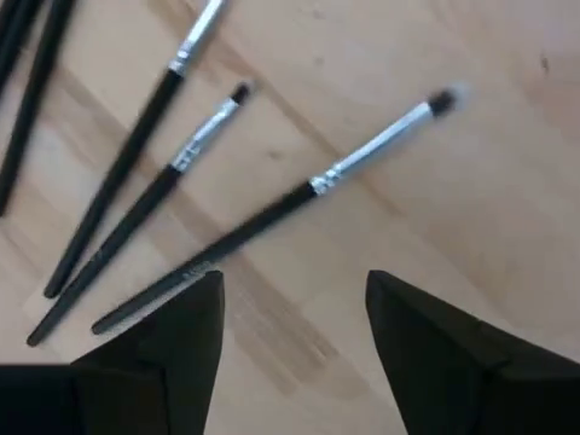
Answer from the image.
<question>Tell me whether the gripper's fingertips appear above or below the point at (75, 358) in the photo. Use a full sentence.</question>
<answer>In the photo, the gripper's fingertips are above the point at (75, 358).</answer>
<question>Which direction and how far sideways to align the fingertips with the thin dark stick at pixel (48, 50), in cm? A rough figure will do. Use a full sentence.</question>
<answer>The side offset from the fingertips to the thin dark stick at pixel (48, 50) works out to 9 centimeters left.</answer>
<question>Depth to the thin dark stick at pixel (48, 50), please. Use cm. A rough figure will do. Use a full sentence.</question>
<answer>The camera sees the thin dark stick at pixel (48, 50) at a depth of 15 centimeters.</answer>
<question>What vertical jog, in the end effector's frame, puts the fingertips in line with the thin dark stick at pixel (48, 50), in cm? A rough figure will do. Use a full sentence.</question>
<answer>Looking through the wrist camera, the vertical separation between the gripper's forward line and the thin dark stick at pixel (48, 50) is 6 centimeters up.</answer>
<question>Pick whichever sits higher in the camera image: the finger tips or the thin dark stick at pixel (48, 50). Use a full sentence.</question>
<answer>In the camera image, the thin dark stick at pixel (48, 50) appears higher than the finger tips.</answer>
